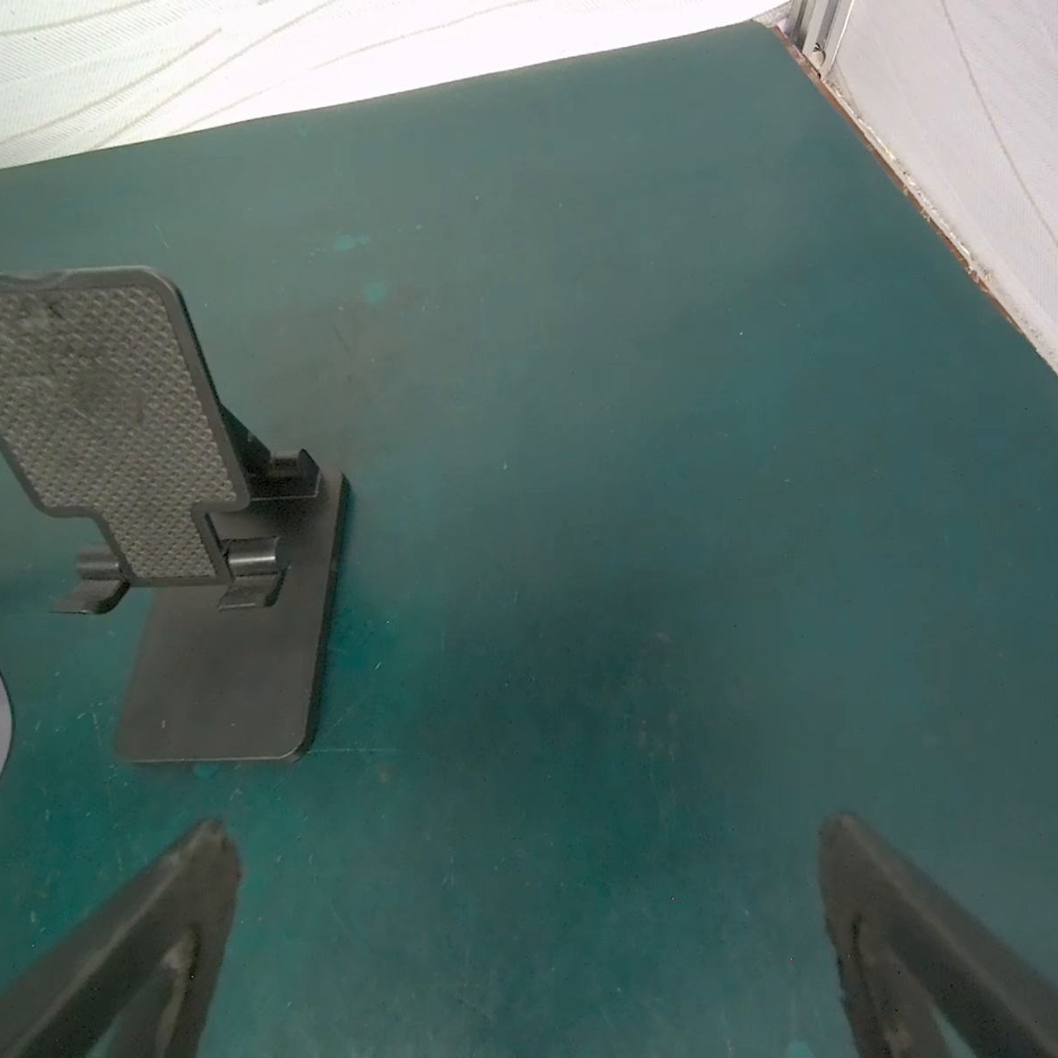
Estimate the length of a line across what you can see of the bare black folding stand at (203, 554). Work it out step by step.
Real size: about 15.4 cm
Endpoints: (76, 271), (294, 756)
Size in the image = sqrt((294 - 76)^2 + (756 - 271)^2) = 532 px
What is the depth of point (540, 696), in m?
0.22
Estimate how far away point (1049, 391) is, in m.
0.27
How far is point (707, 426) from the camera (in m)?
0.27
